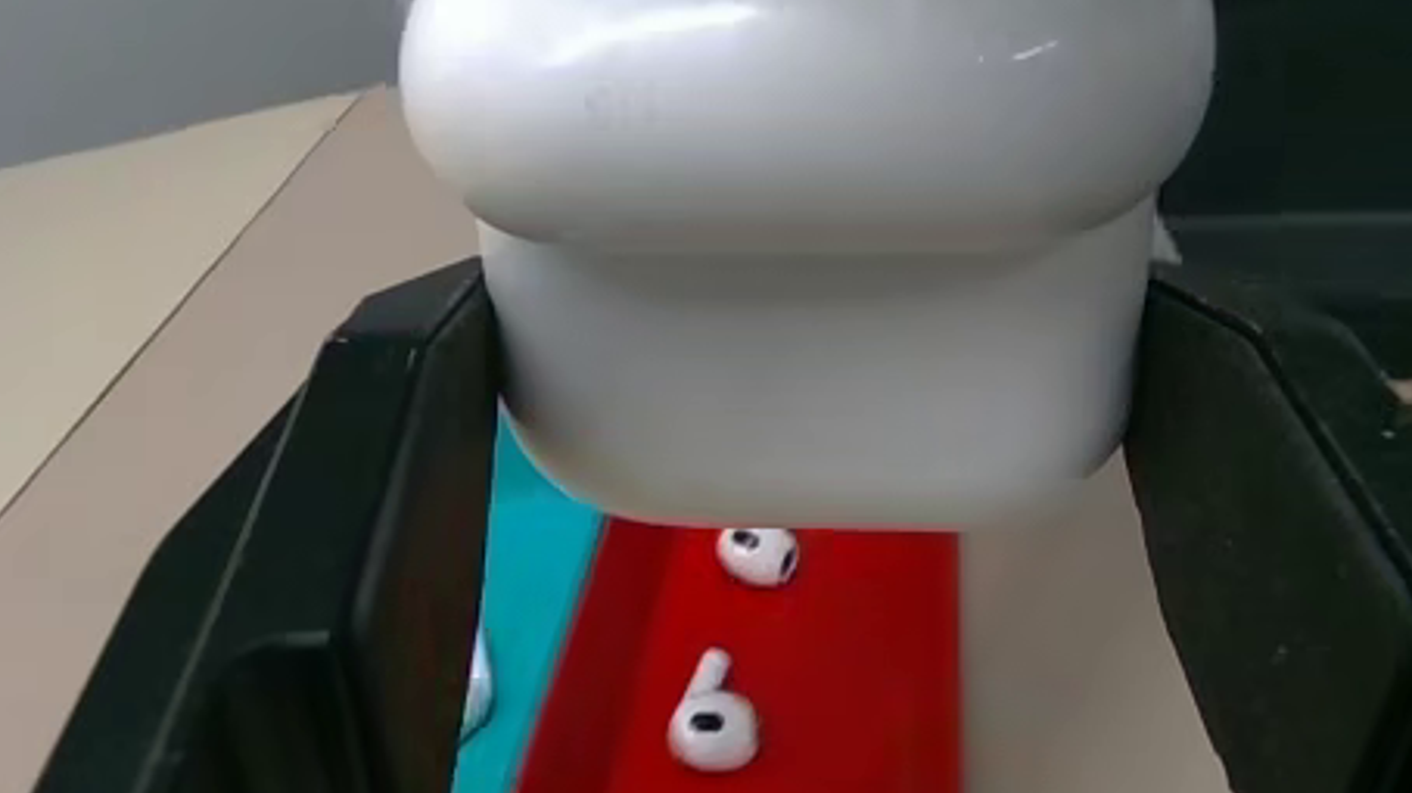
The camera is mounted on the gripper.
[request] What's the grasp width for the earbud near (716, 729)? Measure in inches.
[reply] Roughly 0.6 in.
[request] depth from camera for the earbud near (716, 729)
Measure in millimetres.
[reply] Roughly 241 mm.
